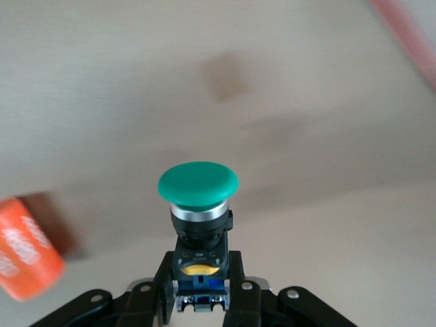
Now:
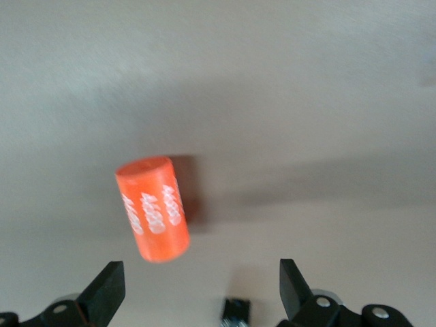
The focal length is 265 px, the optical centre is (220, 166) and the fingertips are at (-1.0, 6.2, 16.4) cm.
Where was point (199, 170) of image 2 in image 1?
[52, 205]
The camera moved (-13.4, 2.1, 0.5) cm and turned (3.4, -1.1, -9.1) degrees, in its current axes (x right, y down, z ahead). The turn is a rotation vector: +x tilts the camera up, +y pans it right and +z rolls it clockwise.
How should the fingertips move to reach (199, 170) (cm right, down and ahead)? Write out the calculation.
Match in image 1: (52, 205)
Lens distortion: small
Without the rotation = (52, 205) rotated by (-3.4, 1.1, 9.1) degrees = (53, 194)
Shift in x = 53 - 199 = -146 px
Pixels from centre = 53 - 220 = -167 px
Depth = (focal length * move right - pixels from centre * move ahead) / shift = (265 * (-13.4) - (-167) * 0.5) / (-146) = (-3551 - (-83.5)) / (-146) = -3467.5 / (-146) = 23.8 cm
Right of the camera = (x - centre x) * depth / focal length = (199 - 220) * 23.8 / 265 = -1.9 cm
Down from the camera = (y - centre y) * depth / focal length = (170 - 166) * 23.8 / 265 = 0.4 cm
Offset = (right, down, depth) - fingertips = (-1.9, 0.4, 23.8) - (-1.0, 6.2, 16.4) = (-0.9, -5.8, 7.4) cm
Is that point where the fingertips would close? no
